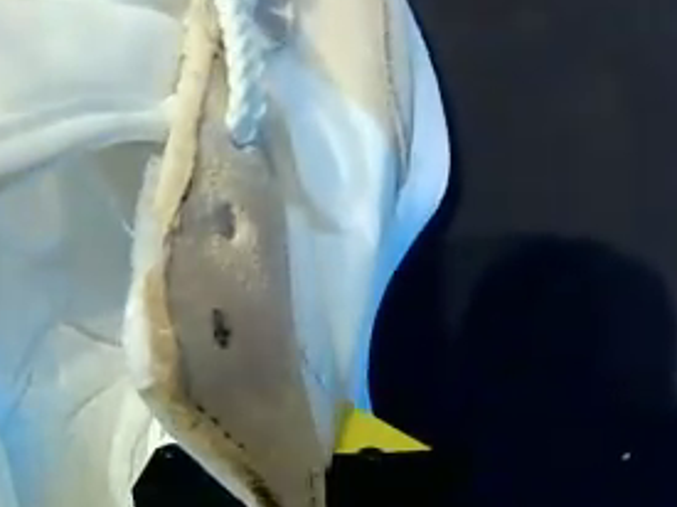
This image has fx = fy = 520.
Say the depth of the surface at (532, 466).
15 cm.

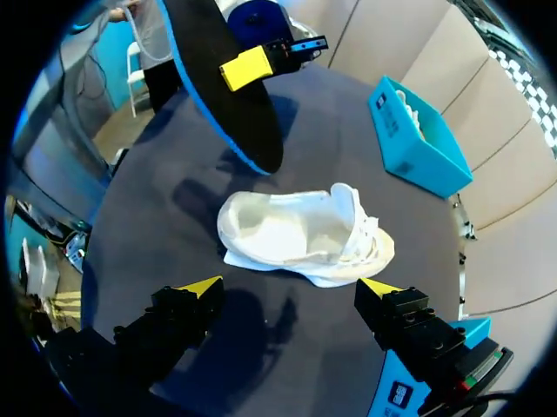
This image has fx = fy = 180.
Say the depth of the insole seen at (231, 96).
10 cm.

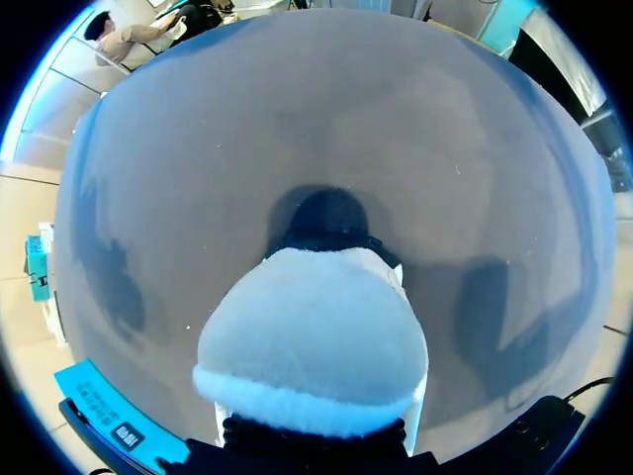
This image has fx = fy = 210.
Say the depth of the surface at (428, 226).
13 cm.

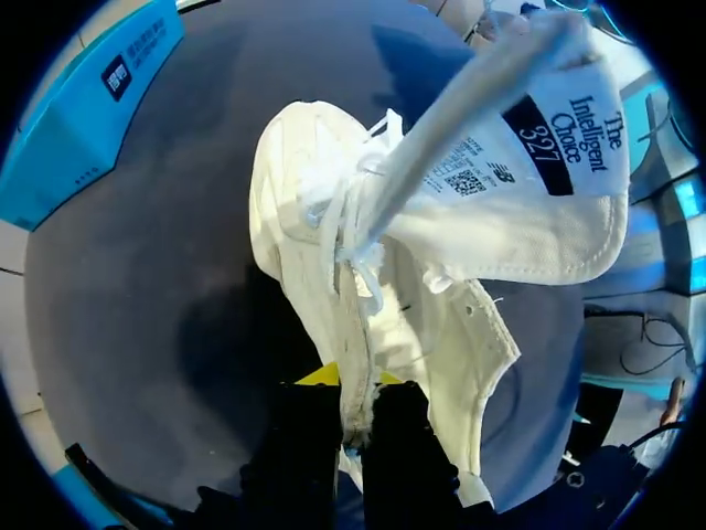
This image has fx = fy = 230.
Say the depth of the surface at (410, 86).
22 cm.

